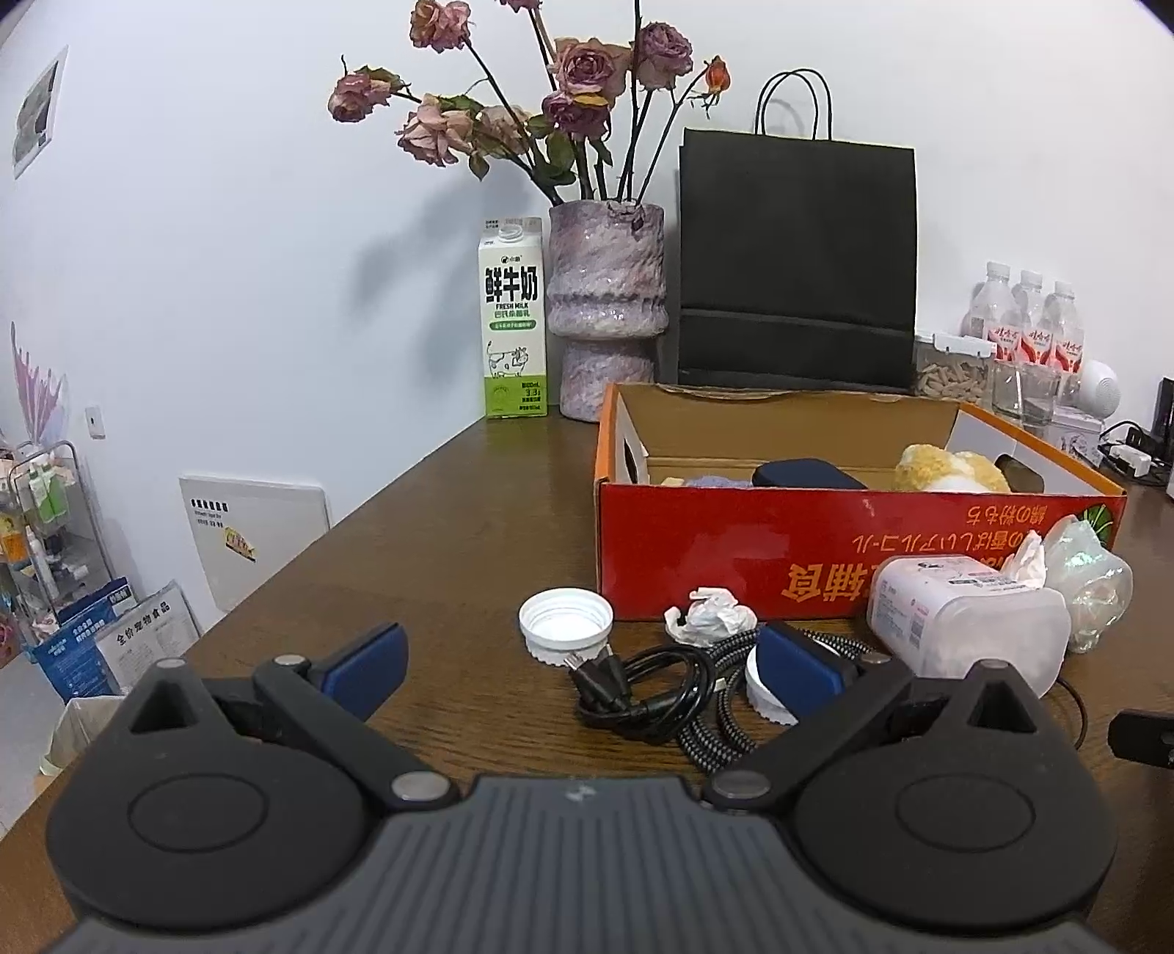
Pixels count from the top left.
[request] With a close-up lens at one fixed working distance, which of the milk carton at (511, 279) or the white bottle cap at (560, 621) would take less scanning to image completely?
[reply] the white bottle cap
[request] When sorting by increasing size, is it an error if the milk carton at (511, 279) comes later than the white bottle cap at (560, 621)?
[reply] no
